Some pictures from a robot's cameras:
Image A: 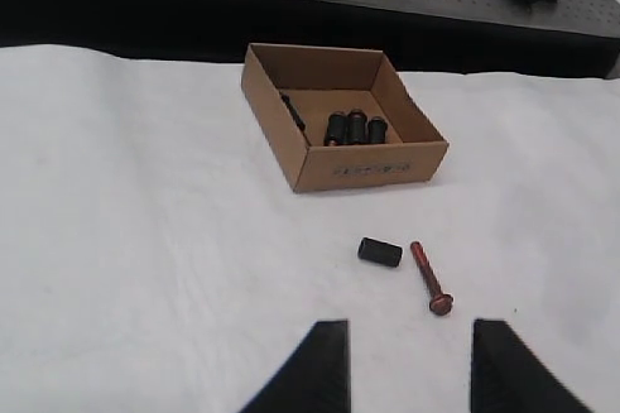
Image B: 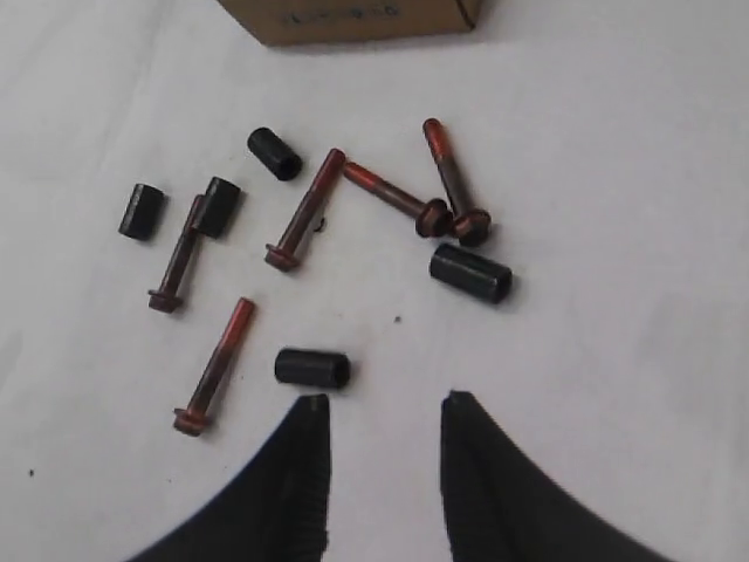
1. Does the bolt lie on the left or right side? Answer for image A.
right
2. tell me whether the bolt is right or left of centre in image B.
left
